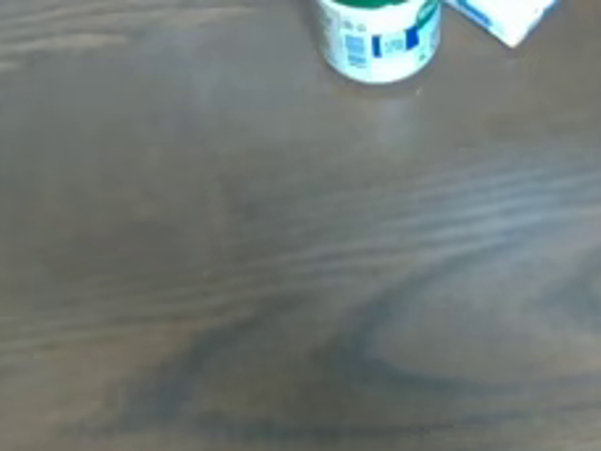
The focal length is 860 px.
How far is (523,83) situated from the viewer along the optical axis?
0.454m

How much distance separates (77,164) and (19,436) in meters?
0.144

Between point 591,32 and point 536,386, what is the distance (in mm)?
204

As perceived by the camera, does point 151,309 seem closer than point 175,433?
No

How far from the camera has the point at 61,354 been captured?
1.357 ft

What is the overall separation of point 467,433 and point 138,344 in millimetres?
160

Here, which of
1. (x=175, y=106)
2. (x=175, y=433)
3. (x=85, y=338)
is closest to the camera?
(x=175, y=433)

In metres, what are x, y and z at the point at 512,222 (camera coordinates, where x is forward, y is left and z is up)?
(0.416, -0.105, 0.001)

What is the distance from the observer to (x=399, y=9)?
0.409 m

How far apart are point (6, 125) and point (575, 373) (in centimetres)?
32.4

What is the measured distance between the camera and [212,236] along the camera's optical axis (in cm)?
43.4

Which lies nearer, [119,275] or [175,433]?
[175,433]

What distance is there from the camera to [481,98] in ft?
1.482

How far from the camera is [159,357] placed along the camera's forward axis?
0.407 m

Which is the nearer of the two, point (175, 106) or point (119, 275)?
point (119, 275)

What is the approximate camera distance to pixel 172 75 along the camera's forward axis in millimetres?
483

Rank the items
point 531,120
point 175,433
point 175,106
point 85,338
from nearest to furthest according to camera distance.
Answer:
point 175,433, point 85,338, point 531,120, point 175,106

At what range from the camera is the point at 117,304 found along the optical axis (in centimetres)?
42.2

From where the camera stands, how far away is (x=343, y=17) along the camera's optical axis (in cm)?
41.7

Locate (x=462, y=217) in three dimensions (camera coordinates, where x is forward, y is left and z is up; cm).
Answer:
(42.1, -8.1, 0.4)

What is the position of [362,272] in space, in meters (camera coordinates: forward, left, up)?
(0.414, -0.031, -0.023)

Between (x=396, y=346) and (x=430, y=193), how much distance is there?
8.3 centimetres

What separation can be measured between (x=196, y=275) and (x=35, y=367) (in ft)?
0.283
